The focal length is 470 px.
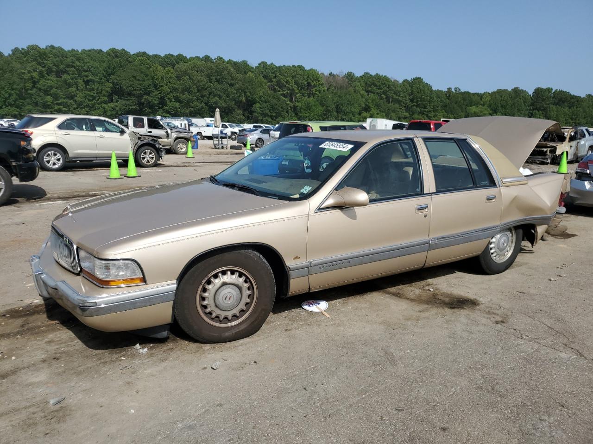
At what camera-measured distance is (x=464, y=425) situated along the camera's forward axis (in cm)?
270

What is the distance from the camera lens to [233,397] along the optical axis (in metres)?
2.93

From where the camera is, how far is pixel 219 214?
358 centimetres

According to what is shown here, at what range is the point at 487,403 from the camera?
2.91 meters

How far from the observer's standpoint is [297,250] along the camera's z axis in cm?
378

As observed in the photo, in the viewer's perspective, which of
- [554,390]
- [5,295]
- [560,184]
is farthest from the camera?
[560,184]

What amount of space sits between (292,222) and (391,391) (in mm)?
1443

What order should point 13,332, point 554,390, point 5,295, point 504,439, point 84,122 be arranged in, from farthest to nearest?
1. point 84,122
2. point 5,295
3. point 13,332
4. point 554,390
5. point 504,439

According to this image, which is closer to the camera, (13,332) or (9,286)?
(13,332)

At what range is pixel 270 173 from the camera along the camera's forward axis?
463 cm

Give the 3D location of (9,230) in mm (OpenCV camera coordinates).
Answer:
(-4298, 121, 7082)

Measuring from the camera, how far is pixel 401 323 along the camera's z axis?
407 cm

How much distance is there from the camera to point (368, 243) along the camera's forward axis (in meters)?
4.15

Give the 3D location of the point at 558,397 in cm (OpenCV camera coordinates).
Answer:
(165, 111, 299)

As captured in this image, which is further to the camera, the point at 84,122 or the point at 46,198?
the point at 84,122

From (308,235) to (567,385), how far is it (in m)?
2.06

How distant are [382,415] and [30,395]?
2.15 meters

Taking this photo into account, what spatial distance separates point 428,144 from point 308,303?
1980mm

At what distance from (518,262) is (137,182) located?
9.63 m

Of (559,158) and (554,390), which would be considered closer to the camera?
(554,390)

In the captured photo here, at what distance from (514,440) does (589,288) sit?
317 cm

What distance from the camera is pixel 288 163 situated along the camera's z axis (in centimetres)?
462

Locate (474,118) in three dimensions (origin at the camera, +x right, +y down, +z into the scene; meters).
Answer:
(3.03, -1.77, 8.07)
